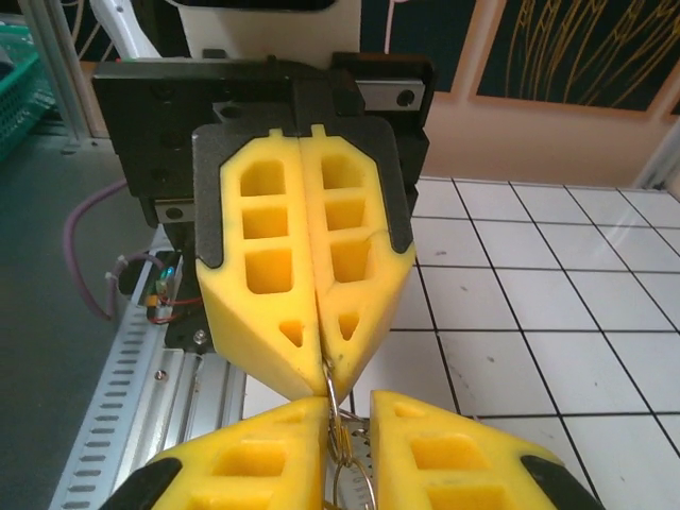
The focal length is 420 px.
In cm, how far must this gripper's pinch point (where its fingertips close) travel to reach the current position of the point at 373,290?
2.8

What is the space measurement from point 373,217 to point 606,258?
0.602 meters

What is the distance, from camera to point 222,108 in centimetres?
10.9

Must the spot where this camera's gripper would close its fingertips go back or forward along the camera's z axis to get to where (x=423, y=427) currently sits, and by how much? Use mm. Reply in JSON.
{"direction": "back", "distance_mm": 21}

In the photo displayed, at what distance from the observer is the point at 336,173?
0.358 feet

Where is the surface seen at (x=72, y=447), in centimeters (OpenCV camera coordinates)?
(-21.3, 15.0, 33.1)

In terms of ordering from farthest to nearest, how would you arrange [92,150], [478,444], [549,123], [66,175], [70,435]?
1. [549,123]
2. [92,150]
3. [66,175]
4. [70,435]
5. [478,444]

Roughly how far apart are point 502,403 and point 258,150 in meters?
0.385

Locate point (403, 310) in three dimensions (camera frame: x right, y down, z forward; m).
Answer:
(0.072, 0.058, 0.473)

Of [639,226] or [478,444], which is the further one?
[639,226]

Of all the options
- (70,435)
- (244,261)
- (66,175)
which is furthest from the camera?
(66,175)

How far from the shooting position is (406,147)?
14.5cm

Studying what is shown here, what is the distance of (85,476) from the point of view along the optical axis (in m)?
0.318

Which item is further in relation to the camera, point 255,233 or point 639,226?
point 639,226

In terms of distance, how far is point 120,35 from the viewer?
36.8 centimetres

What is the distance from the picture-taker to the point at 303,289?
92 mm

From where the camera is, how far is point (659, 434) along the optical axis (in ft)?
1.299

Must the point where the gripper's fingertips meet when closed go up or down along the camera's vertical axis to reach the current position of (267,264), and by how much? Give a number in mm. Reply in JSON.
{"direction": "up", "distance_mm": 33}

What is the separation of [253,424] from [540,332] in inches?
18.43

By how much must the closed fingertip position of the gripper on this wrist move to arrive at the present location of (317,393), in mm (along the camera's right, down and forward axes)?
(-7, -6, -6)

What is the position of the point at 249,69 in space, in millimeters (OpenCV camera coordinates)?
(-25, -53, 116)

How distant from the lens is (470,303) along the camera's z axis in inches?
19.40

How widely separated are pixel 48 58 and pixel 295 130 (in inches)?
25.77

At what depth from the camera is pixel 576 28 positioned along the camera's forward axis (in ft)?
2.012

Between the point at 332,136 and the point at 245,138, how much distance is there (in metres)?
0.022

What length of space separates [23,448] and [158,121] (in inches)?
13.61

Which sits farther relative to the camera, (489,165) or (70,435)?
(489,165)
